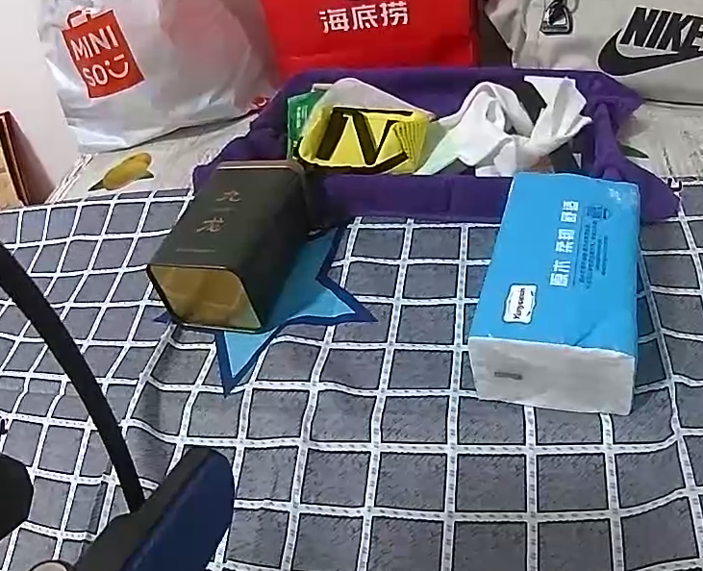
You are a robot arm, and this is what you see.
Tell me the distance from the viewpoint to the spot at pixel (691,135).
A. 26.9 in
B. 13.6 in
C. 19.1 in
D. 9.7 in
C. 19.1 in
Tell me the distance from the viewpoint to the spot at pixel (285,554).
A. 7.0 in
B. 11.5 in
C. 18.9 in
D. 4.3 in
B. 11.5 in
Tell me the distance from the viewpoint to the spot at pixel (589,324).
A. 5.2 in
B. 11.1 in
B. 11.1 in
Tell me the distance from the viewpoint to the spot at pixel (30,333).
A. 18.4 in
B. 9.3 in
A. 18.4 in
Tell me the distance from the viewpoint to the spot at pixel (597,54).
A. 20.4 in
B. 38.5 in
A. 20.4 in
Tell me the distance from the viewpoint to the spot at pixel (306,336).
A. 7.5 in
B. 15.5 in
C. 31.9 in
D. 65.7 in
B. 15.5 in
